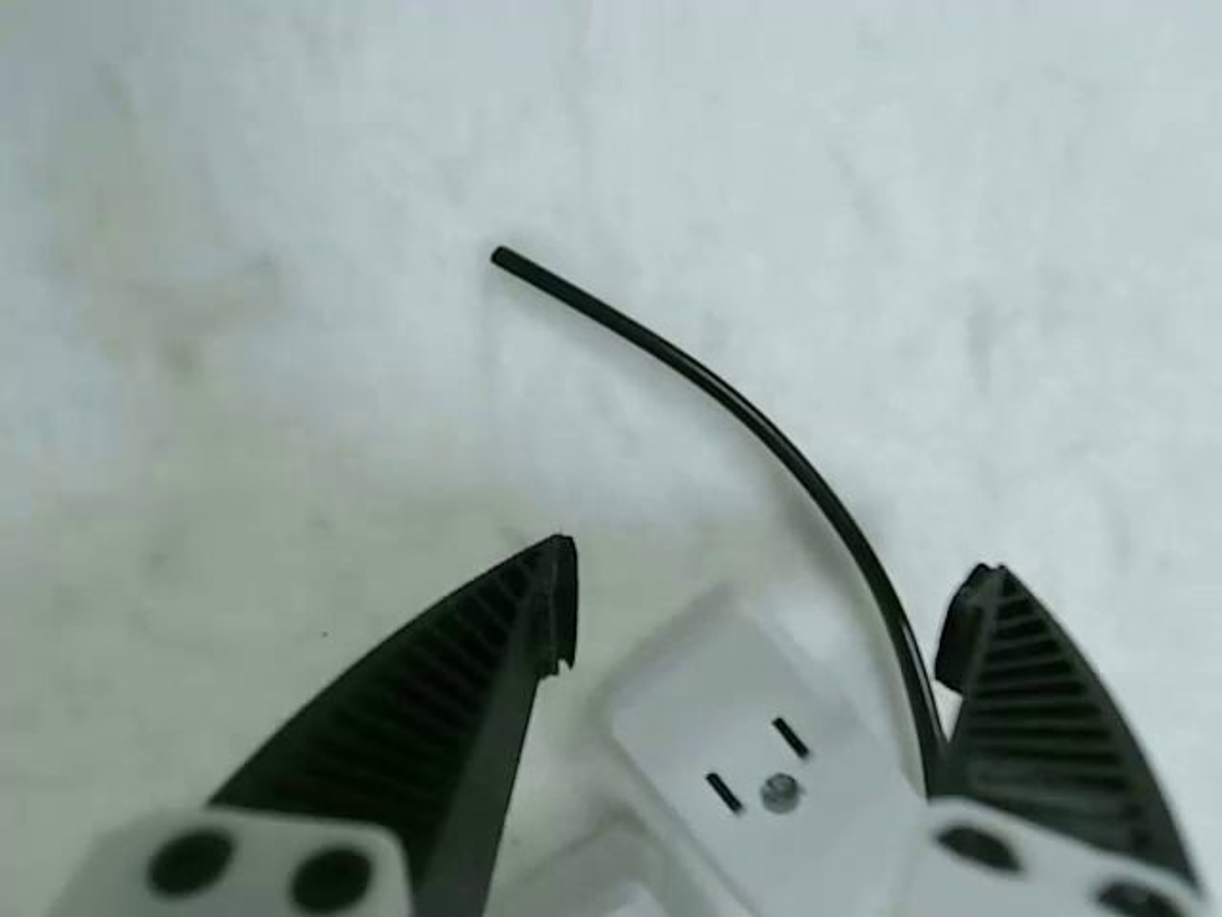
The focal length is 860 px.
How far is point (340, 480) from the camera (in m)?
0.15
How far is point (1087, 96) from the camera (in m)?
0.14
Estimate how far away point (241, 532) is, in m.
0.15
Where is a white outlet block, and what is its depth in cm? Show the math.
Location: (701, 711)
Endpoints: (690, 839), (851, 707)
Span in the image = √((851 − 690)² + (839 − 707)²) = 208 px
True span ≈ 3.1 cm
Distance from the camera = focal length × true span / span in the image = 860 × 3.1 / 208 = 12.8 cm
